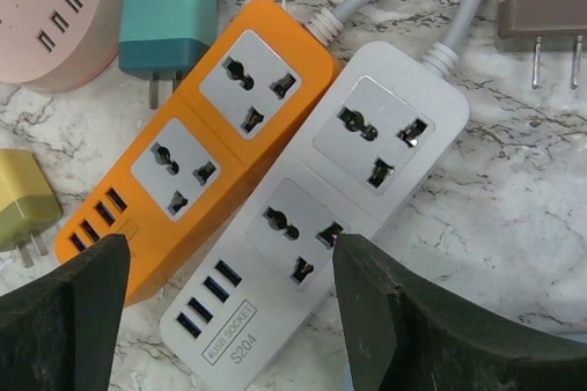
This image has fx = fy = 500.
Printed on a clear overhead transparency and flipped over, which side of the orange power strip @ 184,176 would the white power strip @ 386,122 show up on, right or left?
A: left B: right
A: left
Tracing a straight line with your finger from the white power strip @ 386,122 toward the orange power strip @ 184,176, do you move left or right?
A: right B: left
B: left
